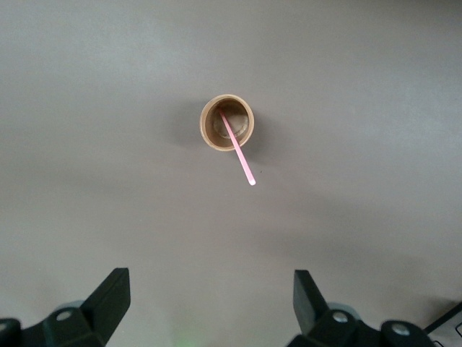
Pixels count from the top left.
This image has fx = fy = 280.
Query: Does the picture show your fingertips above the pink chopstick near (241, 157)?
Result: no
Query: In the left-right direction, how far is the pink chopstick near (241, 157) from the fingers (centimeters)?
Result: right: 2.5 cm
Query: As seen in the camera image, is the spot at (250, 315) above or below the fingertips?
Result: below
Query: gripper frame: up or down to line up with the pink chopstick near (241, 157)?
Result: up
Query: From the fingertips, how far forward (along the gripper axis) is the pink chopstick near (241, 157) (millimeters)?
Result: roughly 240 mm
